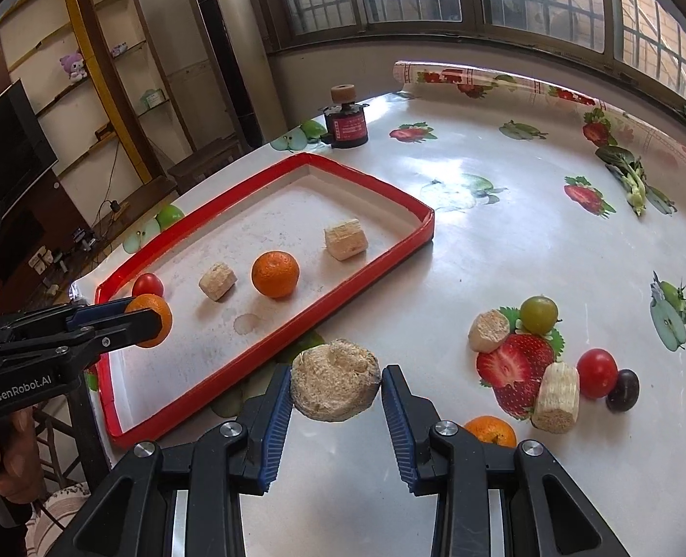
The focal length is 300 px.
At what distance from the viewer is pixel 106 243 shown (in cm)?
130.9

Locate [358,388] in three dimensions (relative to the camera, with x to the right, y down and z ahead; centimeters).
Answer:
(0.6, 4.0, 10.4)

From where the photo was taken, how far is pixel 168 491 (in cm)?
5.8

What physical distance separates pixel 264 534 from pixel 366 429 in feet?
0.296

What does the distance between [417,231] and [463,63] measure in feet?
4.314

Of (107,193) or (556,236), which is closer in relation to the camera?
(556,236)

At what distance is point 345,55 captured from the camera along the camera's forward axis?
134.8cm

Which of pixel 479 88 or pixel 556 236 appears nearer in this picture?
pixel 556 236

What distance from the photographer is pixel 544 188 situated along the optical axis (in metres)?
0.279

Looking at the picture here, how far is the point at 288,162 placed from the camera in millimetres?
342

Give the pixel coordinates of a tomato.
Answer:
(597,374)

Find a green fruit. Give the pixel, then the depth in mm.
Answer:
[539,315], 164 mm

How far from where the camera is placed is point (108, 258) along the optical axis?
0.301m

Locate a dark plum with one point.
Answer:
(622, 390)

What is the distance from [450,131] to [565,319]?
0.343 metres

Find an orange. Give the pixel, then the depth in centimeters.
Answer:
[165, 321], 16.2 centimeters

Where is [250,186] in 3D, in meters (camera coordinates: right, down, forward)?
(-0.107, -0.109, 0.327)

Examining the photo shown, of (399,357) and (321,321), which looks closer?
(399,357)

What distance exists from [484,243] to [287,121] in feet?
7.252

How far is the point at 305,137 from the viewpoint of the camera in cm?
42.6

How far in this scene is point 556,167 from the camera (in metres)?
0.309
